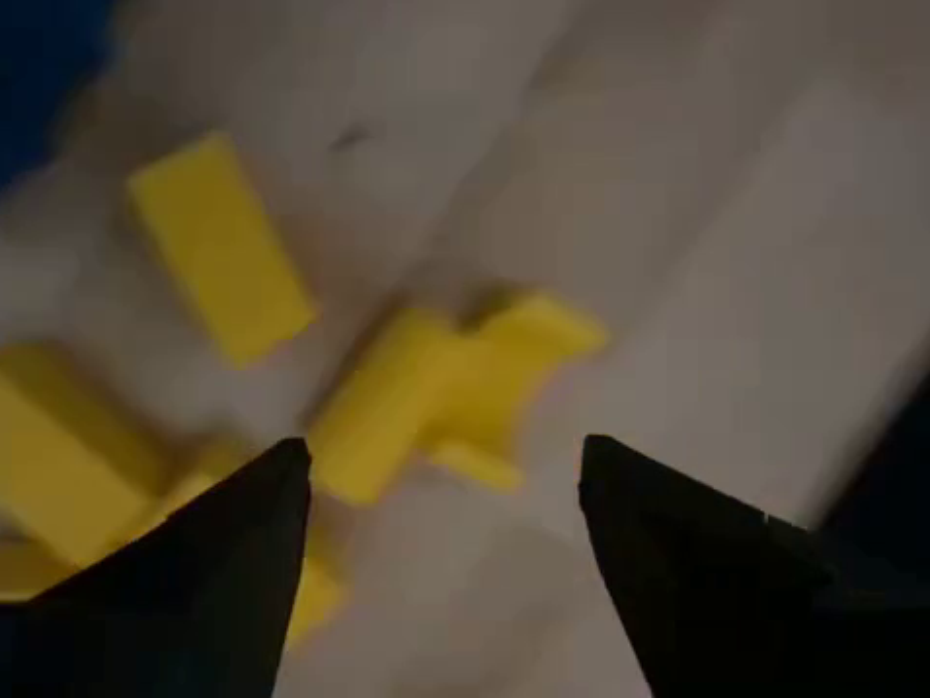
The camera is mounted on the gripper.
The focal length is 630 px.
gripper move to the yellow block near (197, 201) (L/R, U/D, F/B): Left: 6.1 centimetres, up: 3.6 centimetres and forward: 7.3 centimetres.
